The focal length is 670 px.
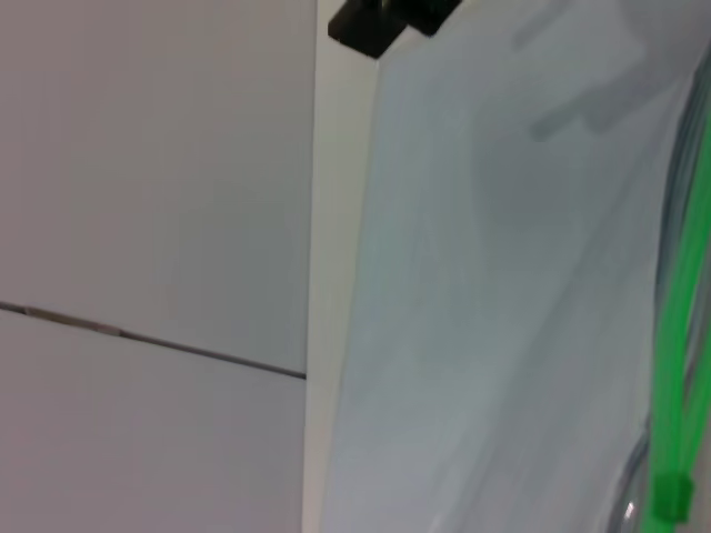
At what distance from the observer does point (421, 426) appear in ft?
1.167

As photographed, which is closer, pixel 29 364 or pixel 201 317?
pixel 29 364

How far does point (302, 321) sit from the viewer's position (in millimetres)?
451

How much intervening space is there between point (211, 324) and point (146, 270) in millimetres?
50

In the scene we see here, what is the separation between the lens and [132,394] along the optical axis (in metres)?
0.352

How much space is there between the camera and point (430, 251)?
0.385 meters

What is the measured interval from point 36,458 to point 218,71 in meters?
0.279

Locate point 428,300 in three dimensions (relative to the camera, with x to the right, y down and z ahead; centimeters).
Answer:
(4.5, 1.7, 37.6)

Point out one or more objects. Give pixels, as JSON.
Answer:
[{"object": "zipper", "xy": [683, 333]}]

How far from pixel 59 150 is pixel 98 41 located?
8.2cm

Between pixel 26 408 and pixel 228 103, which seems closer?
pixel 26 408

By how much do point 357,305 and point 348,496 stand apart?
0.113 meters

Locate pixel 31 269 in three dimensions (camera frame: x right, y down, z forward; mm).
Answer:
(-156, 0, 337)

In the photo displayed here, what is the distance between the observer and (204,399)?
0.380 m

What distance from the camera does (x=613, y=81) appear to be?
1.043 feet

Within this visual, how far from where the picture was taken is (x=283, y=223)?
468 millimetres

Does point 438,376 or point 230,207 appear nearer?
point 438,376

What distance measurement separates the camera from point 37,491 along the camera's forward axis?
0.305 metres
